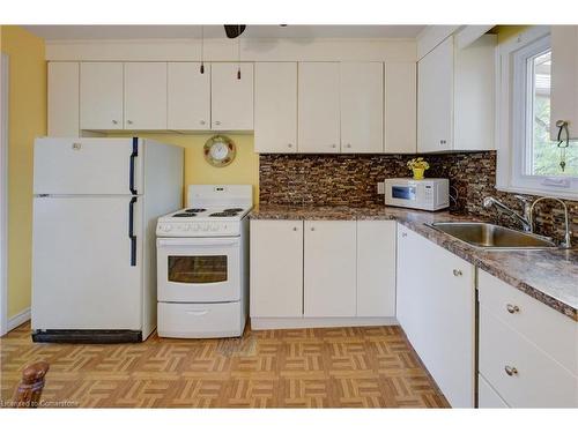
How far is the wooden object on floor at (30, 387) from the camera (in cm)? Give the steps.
Opposite edges: (39, 361), (24, 407)
Physical size ≈ 7.9 cm
Size in pixels = √((39 - 24)² + (407 - 361)²) = 48 px
Focal length ≈ 400 px
Distance = focal length · physical size / size in pixels = 400 · 7.9 / 48 = 65.8 cm
